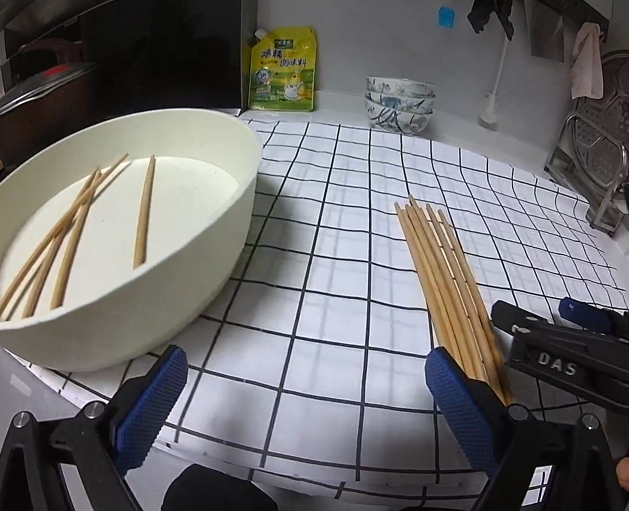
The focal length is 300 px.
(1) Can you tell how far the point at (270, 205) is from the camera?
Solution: ~28.5 cm
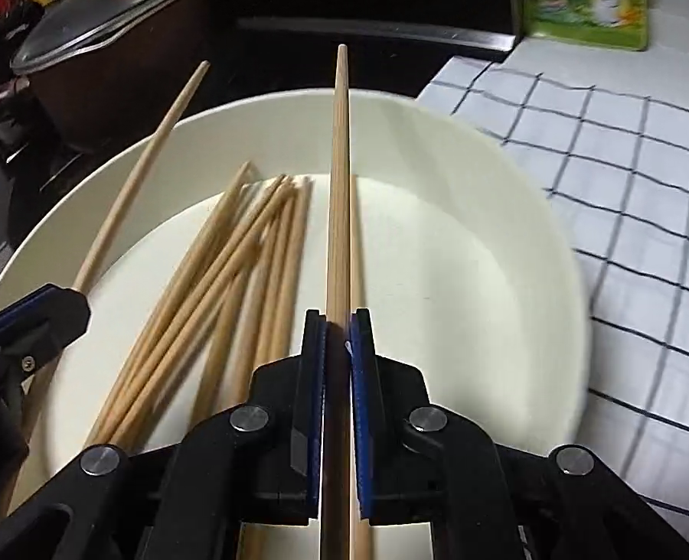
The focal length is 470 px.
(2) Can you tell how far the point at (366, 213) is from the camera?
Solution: ~26.4 cm
